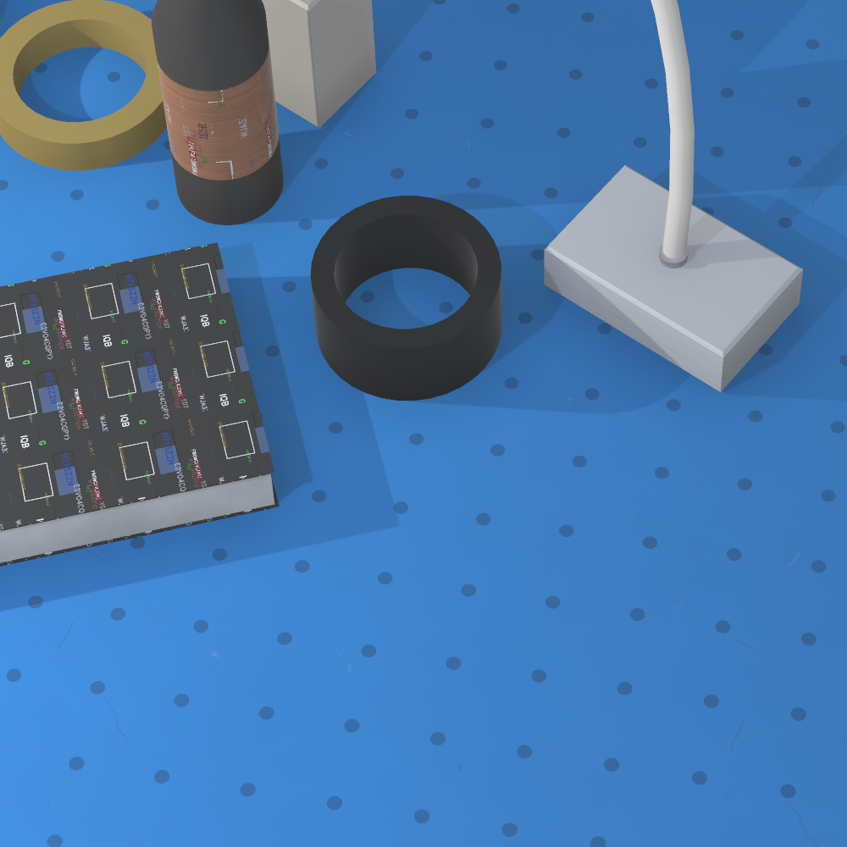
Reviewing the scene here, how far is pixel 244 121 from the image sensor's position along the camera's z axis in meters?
1.690

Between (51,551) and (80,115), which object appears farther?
(80,115)

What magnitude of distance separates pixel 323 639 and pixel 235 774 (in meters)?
0.087

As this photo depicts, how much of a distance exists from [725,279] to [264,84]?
26.6 cm

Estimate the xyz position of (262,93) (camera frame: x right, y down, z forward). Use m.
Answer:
(-0.085, -0.175, 1.687)

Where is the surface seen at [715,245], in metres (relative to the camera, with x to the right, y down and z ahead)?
(0.156, -0.095, 1.695)

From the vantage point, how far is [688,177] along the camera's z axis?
65.05 inches

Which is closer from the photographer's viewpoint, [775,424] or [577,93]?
[775,424]

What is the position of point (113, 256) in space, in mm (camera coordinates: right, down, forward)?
(-171, -92, 1748)

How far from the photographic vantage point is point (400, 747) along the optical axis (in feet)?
5.154

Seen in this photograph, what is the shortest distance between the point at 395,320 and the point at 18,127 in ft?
0.800

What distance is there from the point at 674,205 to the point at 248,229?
9.69 inches

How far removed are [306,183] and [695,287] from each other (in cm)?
23.8

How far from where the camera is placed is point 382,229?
170.5 centimetres

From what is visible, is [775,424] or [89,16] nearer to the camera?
[775,424]

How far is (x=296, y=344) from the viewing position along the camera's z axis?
1711mm

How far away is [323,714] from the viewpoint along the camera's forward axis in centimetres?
158.3

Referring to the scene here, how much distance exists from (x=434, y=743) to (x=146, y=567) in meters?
0.181

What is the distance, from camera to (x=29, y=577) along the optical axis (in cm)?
163.3

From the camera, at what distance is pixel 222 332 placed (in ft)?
5.497

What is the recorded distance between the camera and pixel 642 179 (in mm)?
1722
